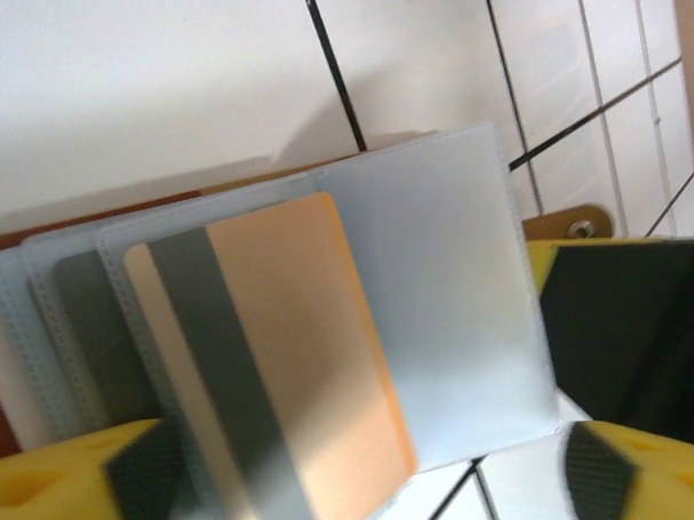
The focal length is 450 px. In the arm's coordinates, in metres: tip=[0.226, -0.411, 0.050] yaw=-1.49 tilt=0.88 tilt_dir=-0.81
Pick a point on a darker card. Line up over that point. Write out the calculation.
Darker card: pixel (92, 332)
Going straight down, the gripper lands at: (320, 424)
Offset right in the image ≈ -0.045 m
Offset up in the image ≈ 0.023 m
Image right, in the arm's axes = (cos(yaw), sin(yaw)) = (cos(-1.49), sin(-1.49)) = (0.081, -0.997)
Image up, in the arm's axes = (-sin(yaw), cos(yaw)) = (0.997, 0.081)
Move = offset right * image right + offset up * image up = -0.045 * (0.081, -0.997) + 0.023 * (0.997, 0.081) = (0.019, 0.047) m
New position = tip + move = (0.226, -0.411) + (0.019, 0.047) = (0.245, -0.364) m
Distance to move = sqrt(0.019^2 + 0.047^2) = 0.051 m
Already lined up (within 0.02 m)? 0.051 >= 0.02, so no
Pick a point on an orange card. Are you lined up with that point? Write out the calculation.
Orange card: pixel (297, 366)
Going straight down, the gripper lands at: (320, 424)
Offset right in the image ≈ -0.006 m
Offset up in the image ≈ 0.014 m
Image right, in the arm's axes = (cos(yaw), sin(yaw)) = (cos(-1.49), sin(-1.49)) = (0.081, -0.997)
Image up, in the arm's axes = (-sin(yaw), cos(yaw)) = (0.997, 0.081)
Move = offset right * image right + offset up * image up = -0.006 * (0.081, -0.997) + 0.014 * (0.997, 0.081) = (0.013, 0.007) m
New position = tip + move = (0.226, -0.411) + (0.013, 0.007) = (0.239, -0.404) m
Distance to move = sqrt(0.013^2 + 0.007^2) = 0.015 m
Lined up (within 0.02 m)? 0.015 < 0.02, so yes
